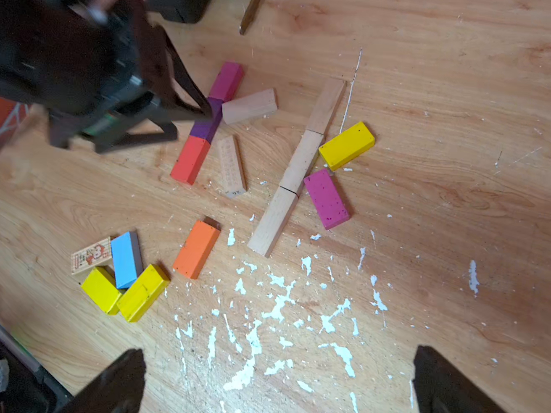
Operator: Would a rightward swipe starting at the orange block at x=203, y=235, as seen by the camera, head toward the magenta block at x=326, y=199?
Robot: yes
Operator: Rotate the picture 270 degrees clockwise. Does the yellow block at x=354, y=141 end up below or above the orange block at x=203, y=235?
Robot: above
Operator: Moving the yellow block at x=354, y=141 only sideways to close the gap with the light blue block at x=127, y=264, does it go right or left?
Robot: left
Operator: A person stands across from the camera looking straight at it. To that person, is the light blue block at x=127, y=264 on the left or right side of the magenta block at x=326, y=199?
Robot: right
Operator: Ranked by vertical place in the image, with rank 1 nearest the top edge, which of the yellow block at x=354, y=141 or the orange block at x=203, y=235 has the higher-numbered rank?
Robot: the orange block
